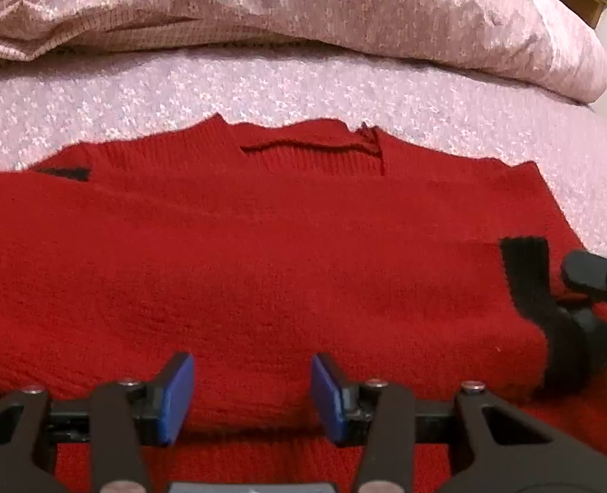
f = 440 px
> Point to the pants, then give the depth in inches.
I don't see the pants anywhere in the frame.
> Point to the red sweater, then give the depth in inches.
(230, 267), 8.0 in
> Compared with pixel (328, 181), is pixel (417, 243) closer to the camera? Answer yes or no.
yes
> Hey, which is nearer the camera, pixel (445, 91) or pixel (545, 92)? Use a full sentence.
Of the two, pixel (445, 91) and pixel (545, 92), the one nearest the camera is pixel (445, 91).
